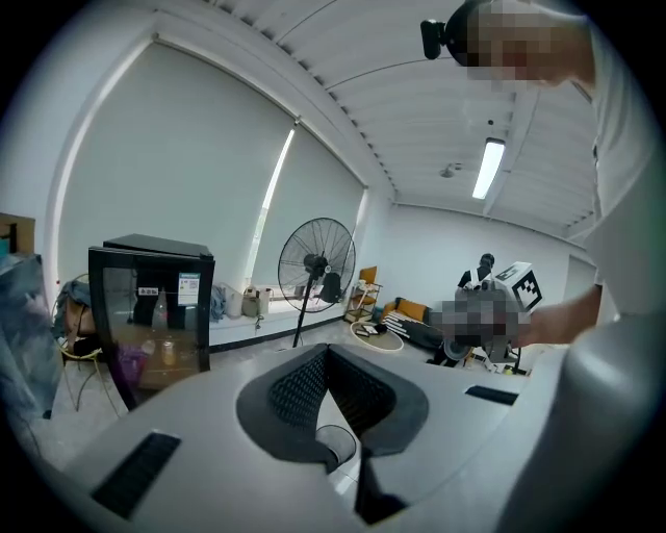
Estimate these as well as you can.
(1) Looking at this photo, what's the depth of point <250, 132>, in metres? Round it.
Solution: 1.07
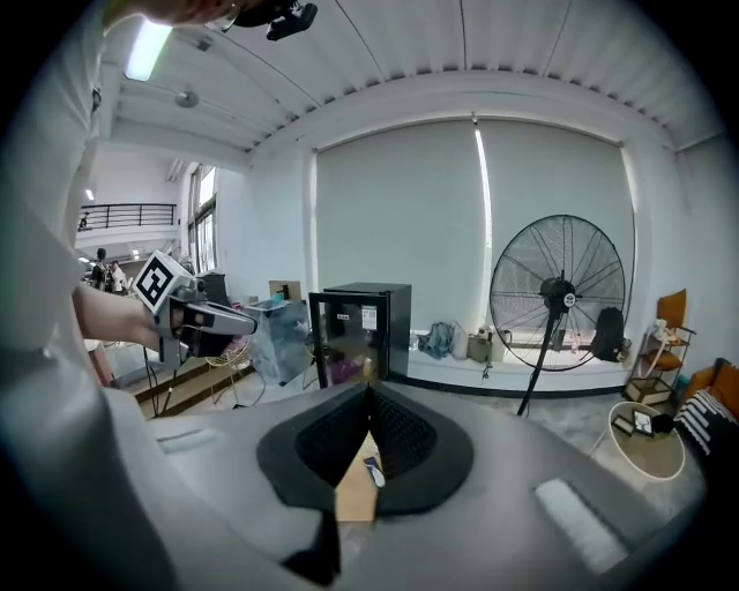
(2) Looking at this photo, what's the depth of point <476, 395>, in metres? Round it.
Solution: 1.31
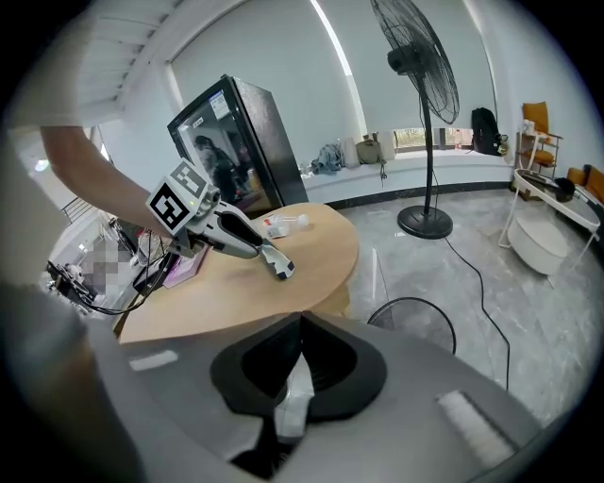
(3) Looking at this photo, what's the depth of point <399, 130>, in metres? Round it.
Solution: 0.98
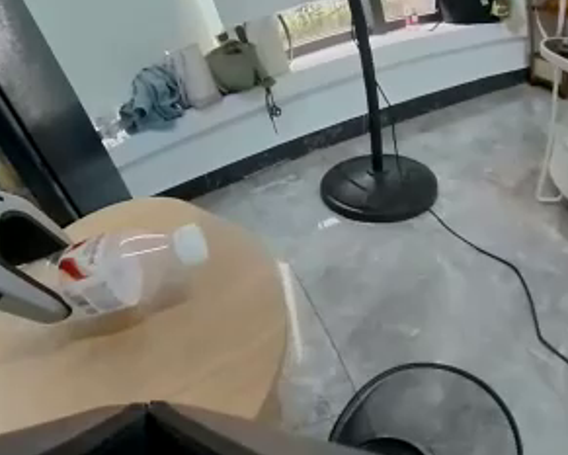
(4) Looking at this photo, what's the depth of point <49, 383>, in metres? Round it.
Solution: 0.19
